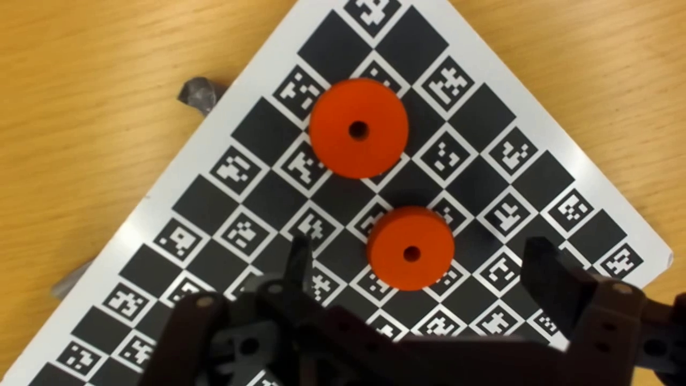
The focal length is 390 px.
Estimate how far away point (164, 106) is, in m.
0.168
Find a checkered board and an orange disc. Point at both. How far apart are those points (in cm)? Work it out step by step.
Checkered board: pixel (494, 168), depth ≈ 16.2 cm
Orange disc: pixel (358, 119), depth ≈ 14.2 cm
Offset in the image plane ≈ 5.9 cm
Depth offset = 16.2 − 14.2 = 2.0 cm
Straight-line distance = √(offset in the image plane² + depth offset²) = √(5.9² + 2.0²) = 6.2 cm
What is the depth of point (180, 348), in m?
0.090
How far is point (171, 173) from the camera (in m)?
0.155
